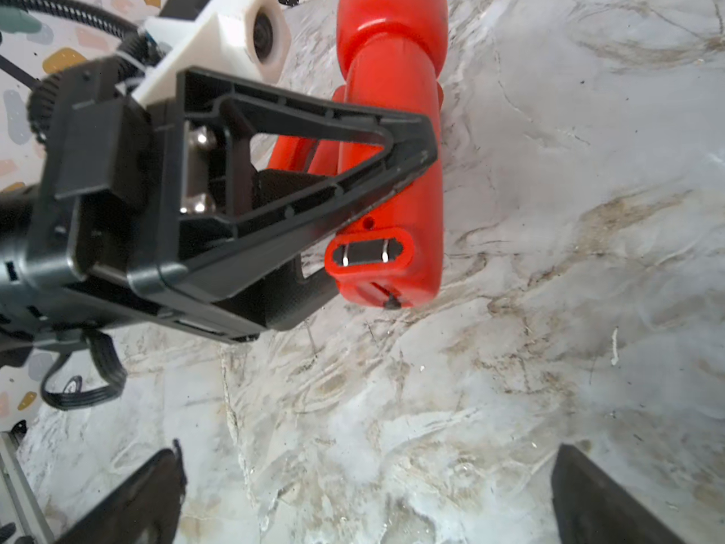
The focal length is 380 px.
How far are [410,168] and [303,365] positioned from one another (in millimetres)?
231

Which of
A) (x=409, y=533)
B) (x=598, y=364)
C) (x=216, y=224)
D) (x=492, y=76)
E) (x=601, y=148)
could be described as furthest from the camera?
(x=492, y=76)

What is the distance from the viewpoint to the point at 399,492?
0.234 metres

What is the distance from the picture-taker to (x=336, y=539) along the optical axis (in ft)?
0.802

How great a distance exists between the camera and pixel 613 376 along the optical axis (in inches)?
7.80

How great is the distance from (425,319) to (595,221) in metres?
0.122

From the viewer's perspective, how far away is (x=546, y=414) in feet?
0.683

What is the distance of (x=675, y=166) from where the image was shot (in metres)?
0.217

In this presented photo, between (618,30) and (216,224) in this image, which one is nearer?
(216,224)

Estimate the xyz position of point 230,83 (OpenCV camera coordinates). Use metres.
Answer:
(-0.040, -0.053, 0.112)

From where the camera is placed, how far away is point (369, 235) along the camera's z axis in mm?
109

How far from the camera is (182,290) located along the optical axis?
0.101 metres

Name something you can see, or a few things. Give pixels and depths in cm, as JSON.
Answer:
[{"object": "plug", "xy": [370, 255], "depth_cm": 10.8}, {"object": "red flashlight", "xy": [390, 91], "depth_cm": 12.4}]

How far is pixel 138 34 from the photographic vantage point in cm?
15.3

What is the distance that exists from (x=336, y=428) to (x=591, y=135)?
25.8 cm

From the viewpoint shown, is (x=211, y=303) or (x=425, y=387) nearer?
(x=211, y=303)

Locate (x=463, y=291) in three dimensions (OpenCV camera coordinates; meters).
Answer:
(0.070, 0.012, 0.260)

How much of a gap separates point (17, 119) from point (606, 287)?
71.2cm
